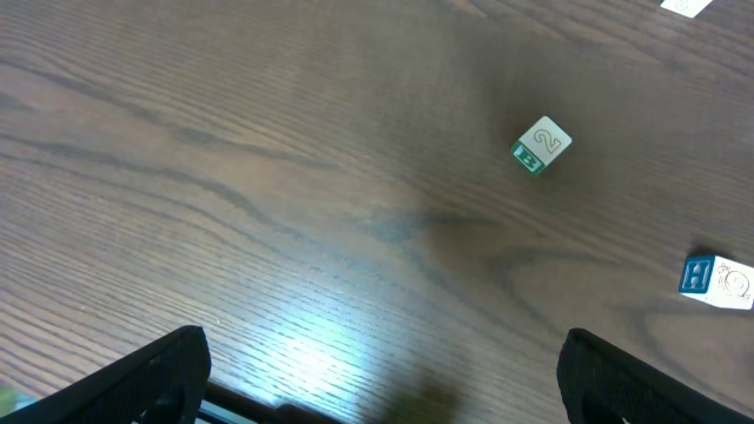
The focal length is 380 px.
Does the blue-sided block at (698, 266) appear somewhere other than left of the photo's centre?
yes
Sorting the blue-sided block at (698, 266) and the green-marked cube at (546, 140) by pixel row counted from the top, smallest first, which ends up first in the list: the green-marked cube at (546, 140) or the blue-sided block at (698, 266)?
the green-marked cube
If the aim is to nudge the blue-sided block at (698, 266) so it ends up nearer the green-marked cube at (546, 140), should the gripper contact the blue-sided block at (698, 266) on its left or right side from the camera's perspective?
right
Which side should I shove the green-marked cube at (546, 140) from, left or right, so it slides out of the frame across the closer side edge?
left
